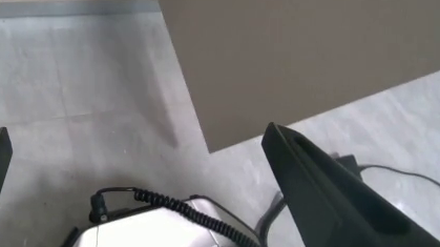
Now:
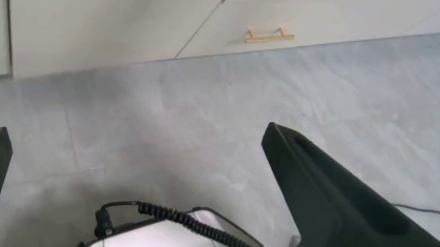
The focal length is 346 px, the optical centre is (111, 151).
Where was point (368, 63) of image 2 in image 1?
hidden
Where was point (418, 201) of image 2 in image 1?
[403, 164]
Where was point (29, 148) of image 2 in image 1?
[17, 91]
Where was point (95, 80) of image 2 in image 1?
[86, 27]
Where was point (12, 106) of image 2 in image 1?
[0, 48]
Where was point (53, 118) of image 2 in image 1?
[42, 62]
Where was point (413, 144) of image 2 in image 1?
[403, 110]
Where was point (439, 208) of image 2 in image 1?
[423, 173]
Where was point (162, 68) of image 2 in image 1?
[155, 20]
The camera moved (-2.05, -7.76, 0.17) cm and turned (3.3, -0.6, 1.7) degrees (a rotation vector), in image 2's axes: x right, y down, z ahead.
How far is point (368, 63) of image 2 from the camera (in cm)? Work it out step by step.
Match in image 1: hidden, so can't triangulate
Depth ~ 117.8 cm
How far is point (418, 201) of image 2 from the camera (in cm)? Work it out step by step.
Match in image 1: (403, 164)
Lens distortion: too large to triangulate
Depth ~ 103.5 cm
